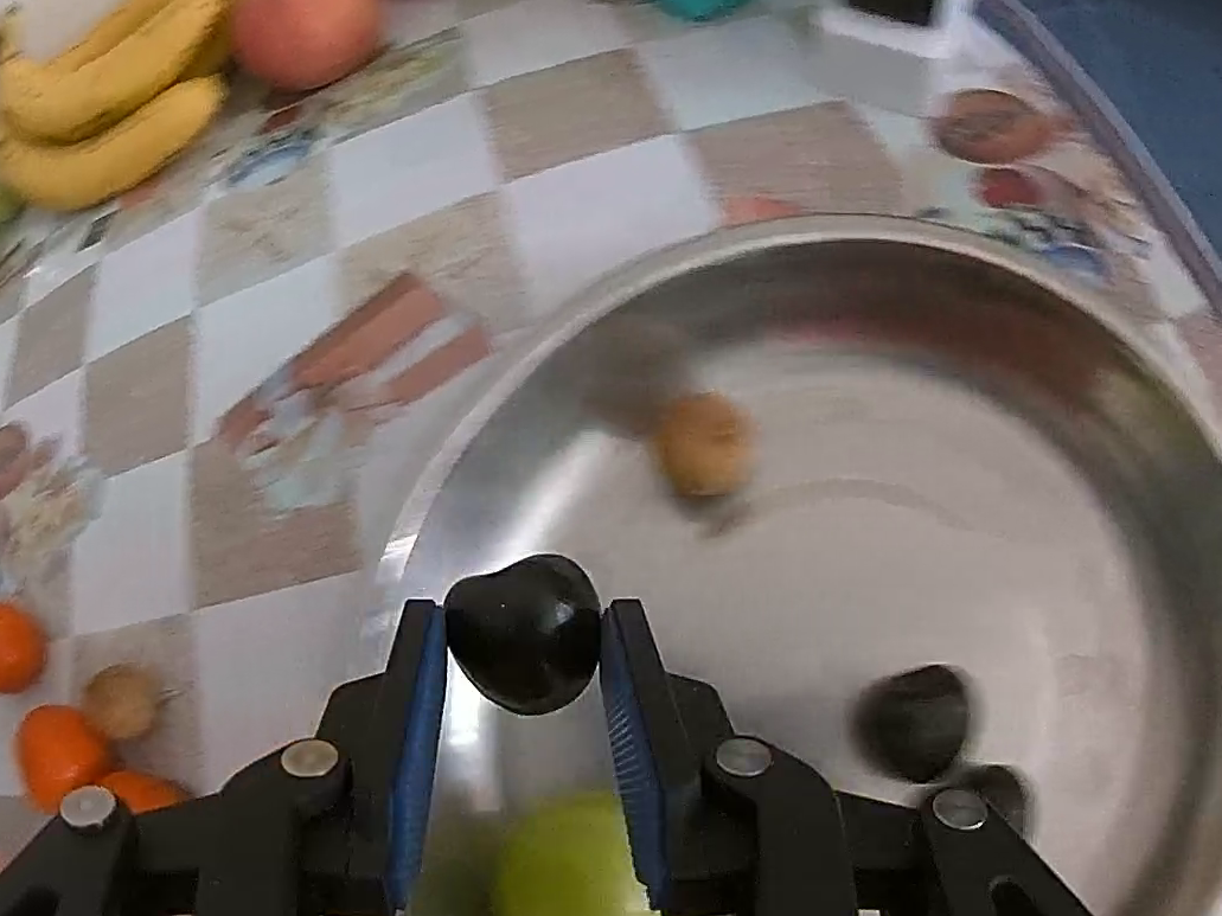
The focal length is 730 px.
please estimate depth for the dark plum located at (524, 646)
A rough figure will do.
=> Approximately 5 in.
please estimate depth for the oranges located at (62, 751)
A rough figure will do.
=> Approximately 7 in.
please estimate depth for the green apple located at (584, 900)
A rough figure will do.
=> Approximately 5 in.
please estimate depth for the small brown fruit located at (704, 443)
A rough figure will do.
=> Approximately 7 in.
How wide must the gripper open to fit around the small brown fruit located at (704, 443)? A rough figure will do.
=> 1 in or so.
